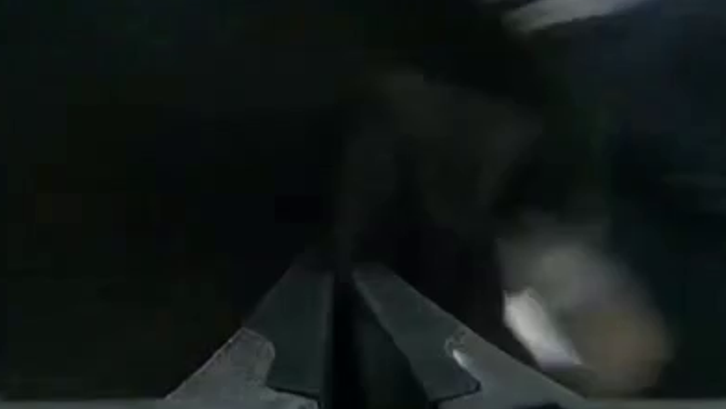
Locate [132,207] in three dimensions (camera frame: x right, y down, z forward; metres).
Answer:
(-0.057, 0.001, 0.142)

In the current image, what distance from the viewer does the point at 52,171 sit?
0.457ft

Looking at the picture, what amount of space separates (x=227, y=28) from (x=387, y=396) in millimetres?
100

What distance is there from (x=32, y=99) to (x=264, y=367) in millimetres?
110

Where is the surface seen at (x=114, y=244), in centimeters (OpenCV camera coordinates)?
(-6.2, 1.0, 14.3)

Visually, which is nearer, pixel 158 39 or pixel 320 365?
pixel 320 365

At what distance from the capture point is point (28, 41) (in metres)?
0.14

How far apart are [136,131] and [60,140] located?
1.9 cm

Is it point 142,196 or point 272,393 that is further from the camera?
point 142,196

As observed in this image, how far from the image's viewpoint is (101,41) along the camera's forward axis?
139 millimetres

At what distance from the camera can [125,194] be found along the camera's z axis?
142 millimetres

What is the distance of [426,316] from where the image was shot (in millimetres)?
81

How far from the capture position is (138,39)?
14.1 centimetres

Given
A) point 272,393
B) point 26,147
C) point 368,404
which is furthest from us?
point 26,147

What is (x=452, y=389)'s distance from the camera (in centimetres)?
6.3

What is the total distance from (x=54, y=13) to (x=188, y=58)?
0.04 metres

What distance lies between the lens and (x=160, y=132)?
142mm

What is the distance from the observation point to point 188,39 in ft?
0.47

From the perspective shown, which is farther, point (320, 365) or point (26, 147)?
point (26, 147)

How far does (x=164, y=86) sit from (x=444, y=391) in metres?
0.11

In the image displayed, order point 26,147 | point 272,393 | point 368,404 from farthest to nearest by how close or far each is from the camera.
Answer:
point 26,147 > point 368,404 > point 272,393

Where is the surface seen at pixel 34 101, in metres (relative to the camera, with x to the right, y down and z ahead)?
(-0.081, -0.025, 0.138)
